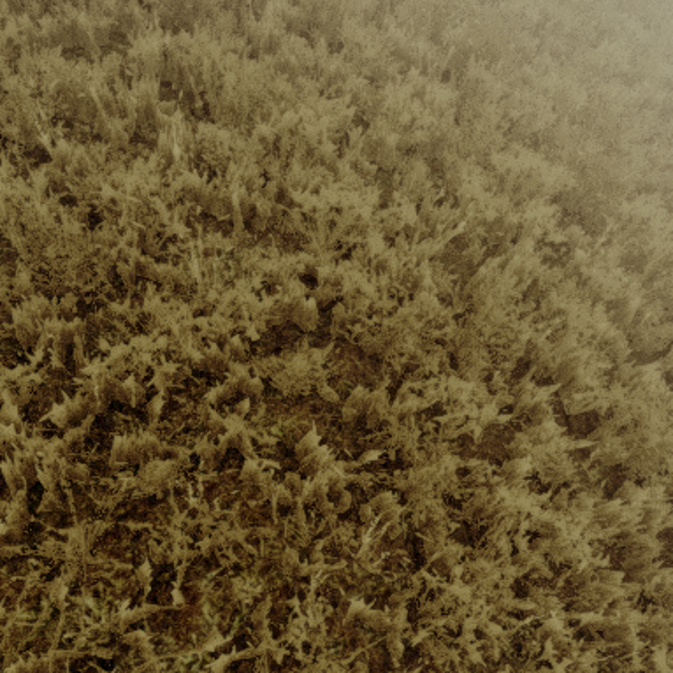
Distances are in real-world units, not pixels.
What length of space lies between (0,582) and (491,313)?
3373mm

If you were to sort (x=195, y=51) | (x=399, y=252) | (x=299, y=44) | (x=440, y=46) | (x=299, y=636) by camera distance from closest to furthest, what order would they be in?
1. (x=299, y=636)
2. (x=399, y=252)
3. (x=195, y=51)
4. (x=299, y=44)
5. (x=440, y=46)

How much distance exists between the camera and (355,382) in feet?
13.4

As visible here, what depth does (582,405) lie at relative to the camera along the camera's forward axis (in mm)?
4245

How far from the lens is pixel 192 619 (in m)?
2.98

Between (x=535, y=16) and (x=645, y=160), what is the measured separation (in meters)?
2.46

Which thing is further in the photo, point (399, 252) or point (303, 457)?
point (399, 252)

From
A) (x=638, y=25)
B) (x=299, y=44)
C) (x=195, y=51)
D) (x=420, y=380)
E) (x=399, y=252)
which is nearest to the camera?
(x=420, y=380)

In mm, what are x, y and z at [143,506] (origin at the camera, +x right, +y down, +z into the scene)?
(-1103, 996, 3250)

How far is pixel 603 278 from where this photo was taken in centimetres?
492

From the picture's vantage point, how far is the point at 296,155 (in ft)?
15.0

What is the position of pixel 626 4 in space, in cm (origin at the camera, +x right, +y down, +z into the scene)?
(441, -497, 865)

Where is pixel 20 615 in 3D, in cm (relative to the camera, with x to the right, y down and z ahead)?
(-157, 141, 282)

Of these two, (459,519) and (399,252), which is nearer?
(459,519)

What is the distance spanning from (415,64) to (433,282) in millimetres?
3103

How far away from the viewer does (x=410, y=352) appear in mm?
3954

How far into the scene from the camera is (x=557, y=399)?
4.49 metres

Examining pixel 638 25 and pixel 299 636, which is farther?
pixel 638 25

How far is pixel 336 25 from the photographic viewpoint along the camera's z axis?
631cm

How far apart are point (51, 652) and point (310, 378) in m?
2.03

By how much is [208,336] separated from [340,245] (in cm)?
161

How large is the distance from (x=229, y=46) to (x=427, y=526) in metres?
4.48

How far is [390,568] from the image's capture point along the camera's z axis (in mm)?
3388
